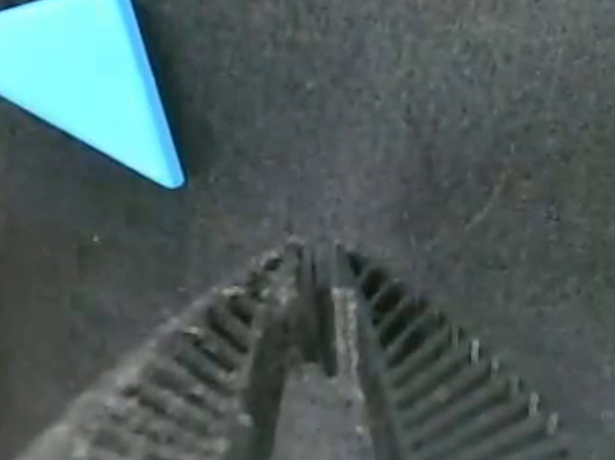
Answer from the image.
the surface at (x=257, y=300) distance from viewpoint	4.5 inches
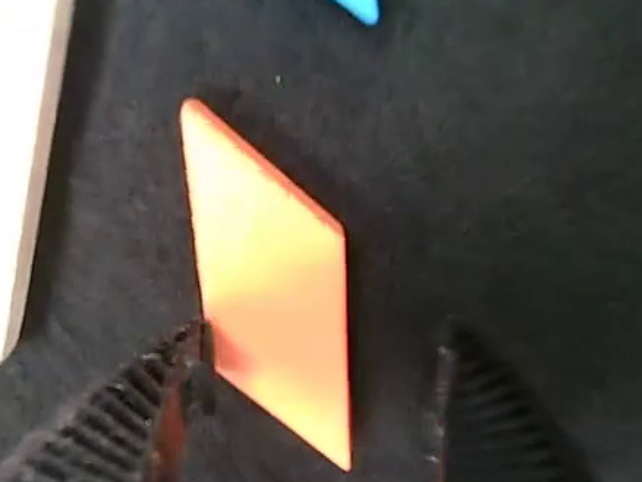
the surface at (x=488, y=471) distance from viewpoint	3.6 inches
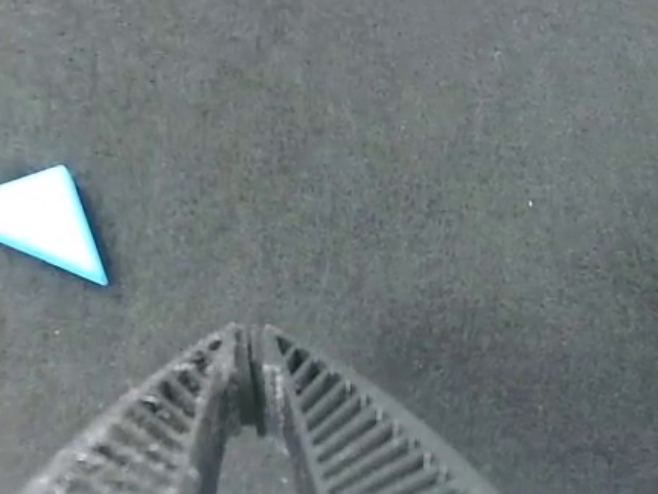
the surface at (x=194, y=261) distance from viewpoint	7.3 inches
